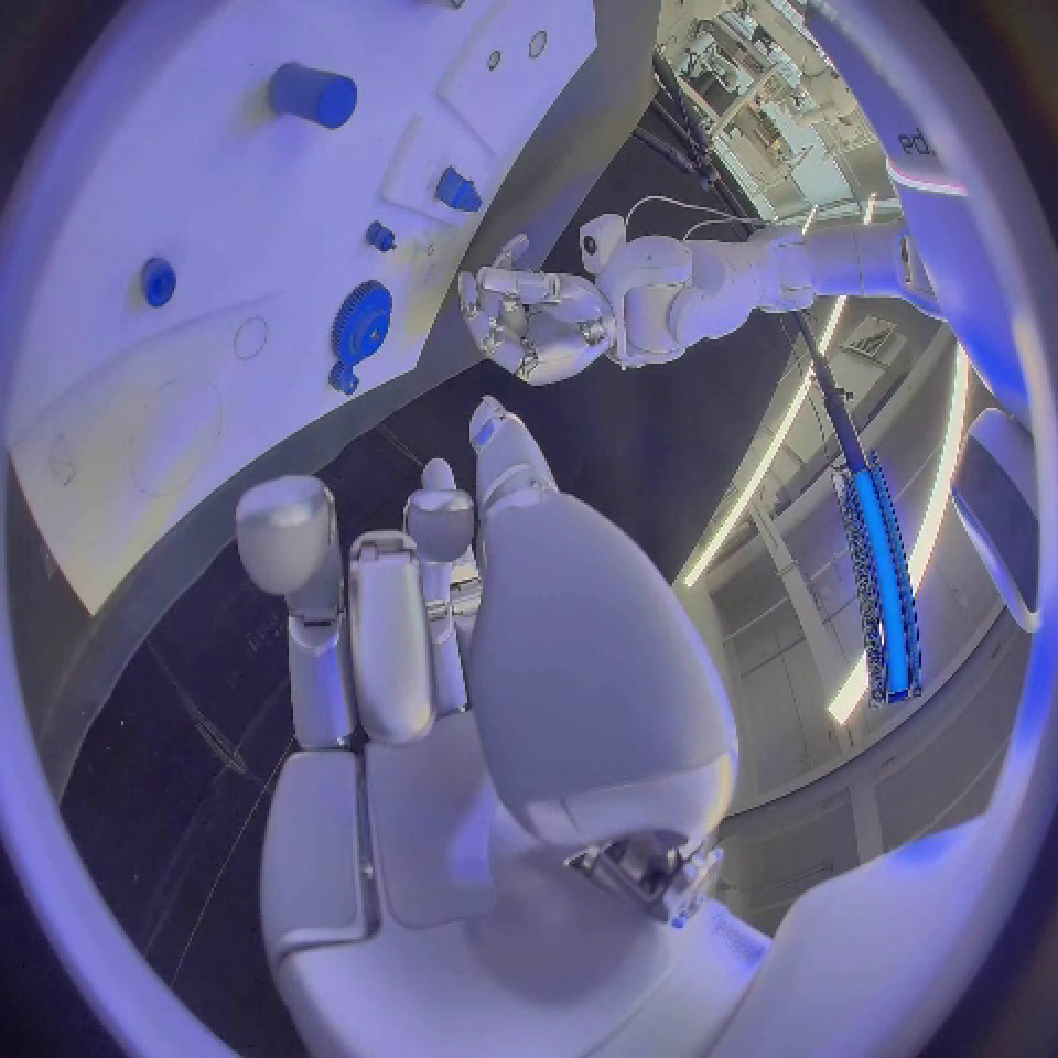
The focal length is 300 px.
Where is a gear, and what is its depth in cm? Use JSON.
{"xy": [358, 320], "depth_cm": 18.8}
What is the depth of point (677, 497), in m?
1.164
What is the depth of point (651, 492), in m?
1.160
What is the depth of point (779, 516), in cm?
246.9
